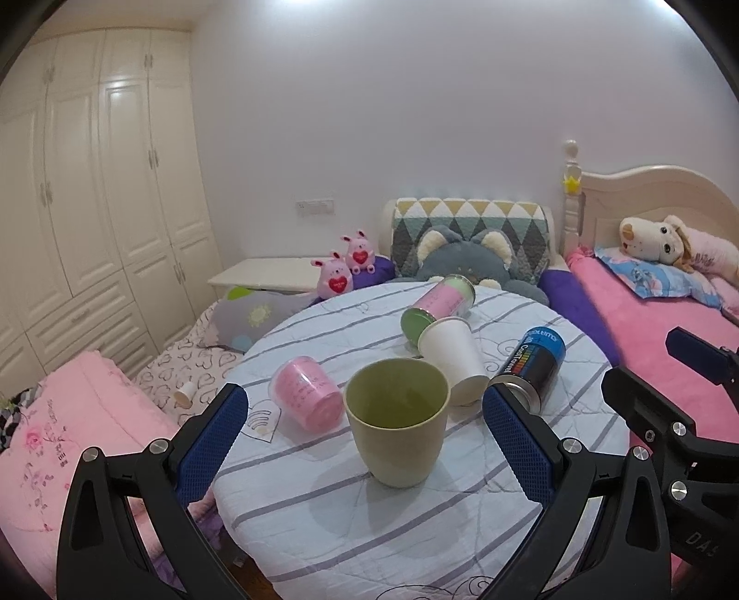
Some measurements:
### The pink cup at (x=301, y=388): how long in mm?
Best guess, 83 mm.

### Tell me the distance from the viewpoint to the pale green cup at (x=396, y=400). Use mm.
I'd say 234 mm.

### how far apart the pale green cup at (x=396, y=400) and the pink cup at (x=301, y=388)
Use mm.
Just about 97 mm.

